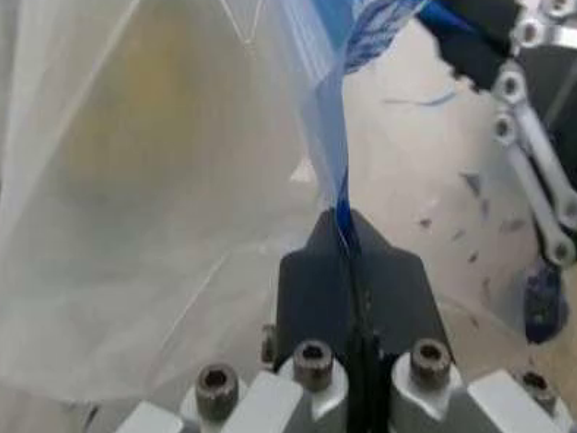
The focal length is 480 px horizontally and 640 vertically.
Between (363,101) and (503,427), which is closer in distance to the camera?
(503,427)

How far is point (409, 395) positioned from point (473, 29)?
16.2 cm

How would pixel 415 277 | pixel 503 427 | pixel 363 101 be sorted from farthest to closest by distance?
pixel 363 101, pixel 415 277, pixel 503 427

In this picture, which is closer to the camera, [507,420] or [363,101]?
[507,420]

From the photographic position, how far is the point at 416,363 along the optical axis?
0.279ft

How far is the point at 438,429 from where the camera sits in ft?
0.27

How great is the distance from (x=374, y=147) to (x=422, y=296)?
0.46 meters

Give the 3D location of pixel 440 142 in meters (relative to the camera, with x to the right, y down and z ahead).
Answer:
(0.200, -0.072, 0.623)

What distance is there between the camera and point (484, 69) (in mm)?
211

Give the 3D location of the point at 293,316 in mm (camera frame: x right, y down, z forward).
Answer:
(1, 16, 100)

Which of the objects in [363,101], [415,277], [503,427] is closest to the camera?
[503,427]

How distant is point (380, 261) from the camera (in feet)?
0.38

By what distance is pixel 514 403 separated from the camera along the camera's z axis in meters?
0.07

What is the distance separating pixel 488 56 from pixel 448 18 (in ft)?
0.07

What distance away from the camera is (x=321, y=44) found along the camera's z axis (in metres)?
0.13

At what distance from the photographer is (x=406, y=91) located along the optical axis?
52.5 centimetres

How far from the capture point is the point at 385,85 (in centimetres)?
49.9

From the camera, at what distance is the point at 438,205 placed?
0.72 metres

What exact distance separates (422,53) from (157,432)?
48.6cm

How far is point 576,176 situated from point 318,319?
0.14 metres

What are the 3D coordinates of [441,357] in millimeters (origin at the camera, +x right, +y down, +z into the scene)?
(28, 20, 87)

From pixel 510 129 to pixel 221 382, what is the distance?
0.16 meters
